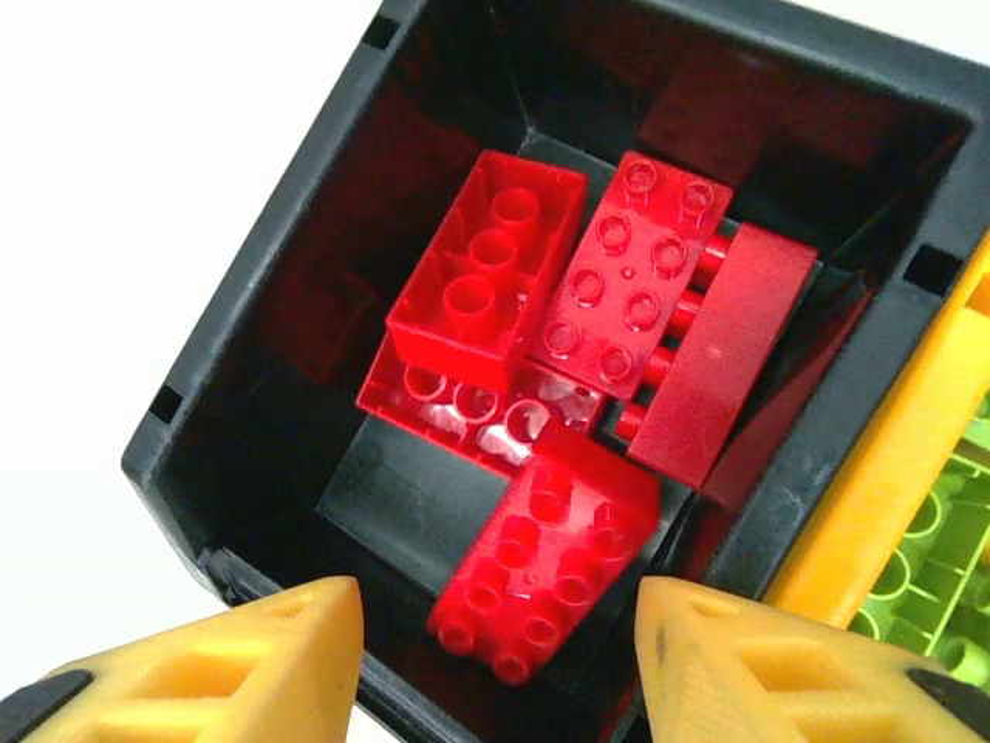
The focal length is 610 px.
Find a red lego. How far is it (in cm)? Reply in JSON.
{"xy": [576, 517], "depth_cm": 14.0}
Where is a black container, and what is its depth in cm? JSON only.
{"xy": [846, 135], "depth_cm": 11.4}
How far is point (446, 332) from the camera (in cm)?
14.4
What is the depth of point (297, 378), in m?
0.155
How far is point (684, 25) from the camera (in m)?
0.112
